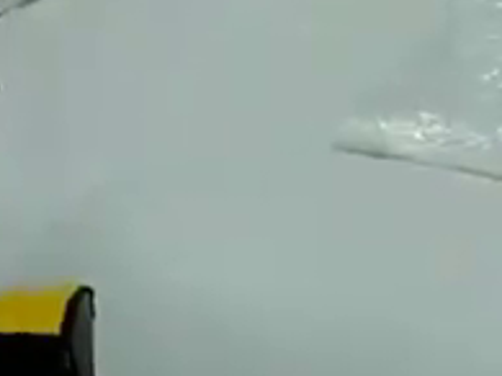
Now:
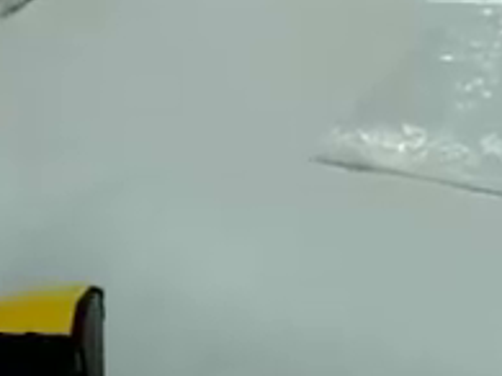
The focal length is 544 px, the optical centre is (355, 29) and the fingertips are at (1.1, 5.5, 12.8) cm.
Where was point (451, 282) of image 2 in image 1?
[466, 267]
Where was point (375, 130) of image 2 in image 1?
[392, 118]
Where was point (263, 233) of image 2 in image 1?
[278, 218]
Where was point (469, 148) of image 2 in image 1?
[485, 136]
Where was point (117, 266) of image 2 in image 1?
[128, 249]
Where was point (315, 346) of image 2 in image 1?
[327, 329]
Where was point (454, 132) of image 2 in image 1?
[469, 121]
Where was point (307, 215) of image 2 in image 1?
[323, 200]
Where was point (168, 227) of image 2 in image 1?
[181, 212]
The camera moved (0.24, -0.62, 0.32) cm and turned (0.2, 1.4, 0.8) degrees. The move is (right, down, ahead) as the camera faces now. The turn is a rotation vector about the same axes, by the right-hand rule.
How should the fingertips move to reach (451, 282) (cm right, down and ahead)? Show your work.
Same point in image 1: (466, 267)
Lens distortion: too large to triangulate
Depth ≈ 24.9 cm
Right of the camera ≈ 4.8 cm
Down from the camera ≈ 12.7 cm
Offset = (right, down, depth) − fingertips = (4.8, 12.7, 24.9) − (1.1, 5.5, 12.8) = (3.7, 7.2, 12.1) cm
Would closing now pinch that exact spot? no
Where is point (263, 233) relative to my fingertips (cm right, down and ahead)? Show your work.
Same point in image 1: (278, 218)
Lens distortion: too large to triangulate
Depth ≈ 30.7 cm
Right of the camera ≈ -5.5 cm
Down from the camera ≈ 12.2 cm
Offset = (right, down, depth) − fingertips = (-5.5, 12.2, 30.7) − (1.1, 5.5, 12.8) = (-6.6, 6.7, 17.9) cm
Would closing now pinch that exact spot? no
